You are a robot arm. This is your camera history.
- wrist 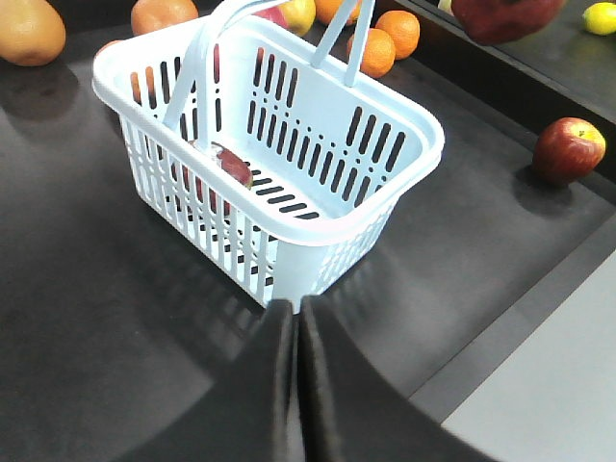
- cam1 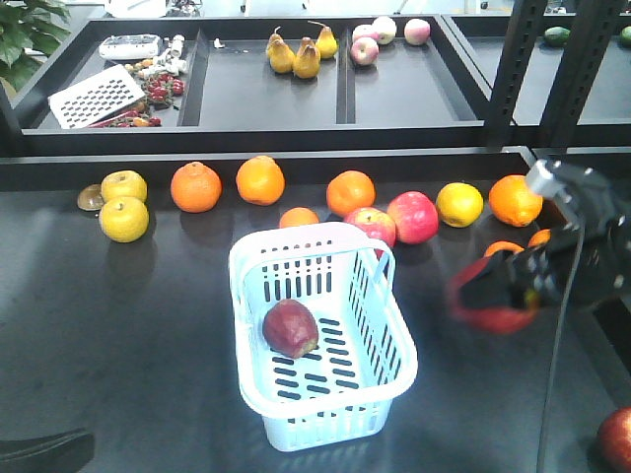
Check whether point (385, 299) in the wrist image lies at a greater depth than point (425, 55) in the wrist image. nope
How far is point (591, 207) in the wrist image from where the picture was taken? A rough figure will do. 60 cm
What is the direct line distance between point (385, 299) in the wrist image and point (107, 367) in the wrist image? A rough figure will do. 25 cm
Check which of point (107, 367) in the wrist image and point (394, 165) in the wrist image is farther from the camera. point (394, 165) in the wrist image
